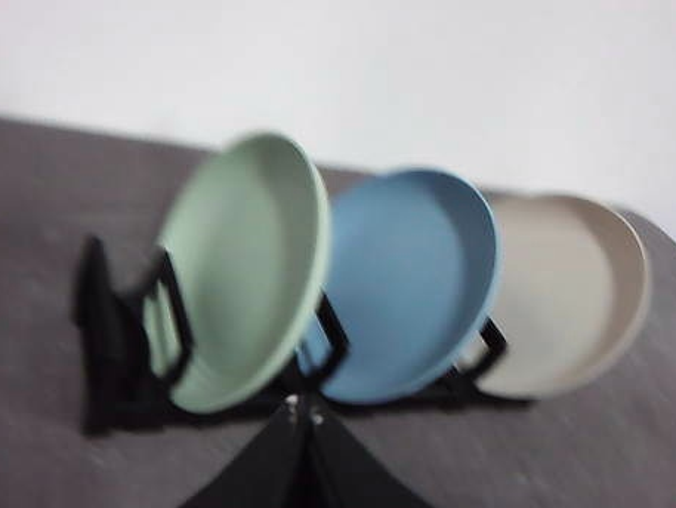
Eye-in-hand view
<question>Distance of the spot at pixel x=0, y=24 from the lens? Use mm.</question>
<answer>The depth is 653 mm.</answer>
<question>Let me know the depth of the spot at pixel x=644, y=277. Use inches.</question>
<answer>About 23.0 in.</answer>
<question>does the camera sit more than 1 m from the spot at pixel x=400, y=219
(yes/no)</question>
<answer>No</answer>
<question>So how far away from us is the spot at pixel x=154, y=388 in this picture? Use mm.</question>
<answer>Roughly 466 mm from the viewpoint.</answer>
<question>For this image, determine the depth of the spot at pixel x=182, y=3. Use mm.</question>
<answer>Close to 704 mm.</answer>
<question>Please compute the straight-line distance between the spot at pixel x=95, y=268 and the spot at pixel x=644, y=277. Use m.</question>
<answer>Best guess: 0.444 m.</answer>
